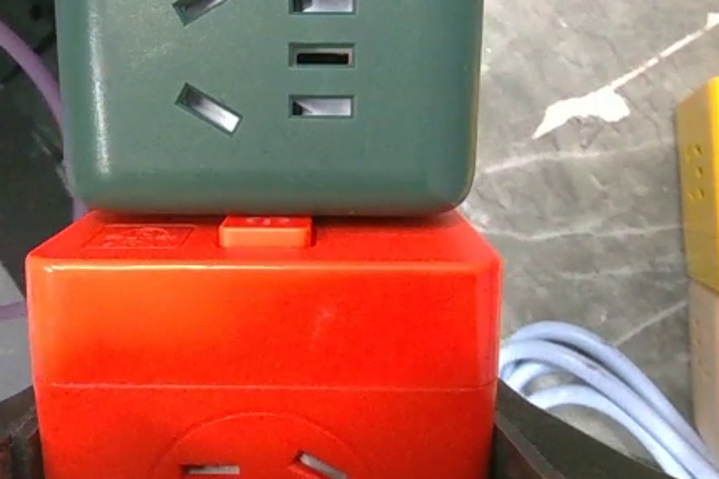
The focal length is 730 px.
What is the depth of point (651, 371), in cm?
26.7
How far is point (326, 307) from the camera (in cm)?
8.7
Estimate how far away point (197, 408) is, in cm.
8.9
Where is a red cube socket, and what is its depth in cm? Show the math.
Position in the image: (264, 349)
Edges: (41, 436), (488, 438)
Span in pixels = √((488 - 41)² + (438 - 436)²) = 447 px
True span ≈ 5.6 cm
Distance from the camera = focal length × true span / span in pixels = 730 × 5.6 / 447 = 9.1 cm
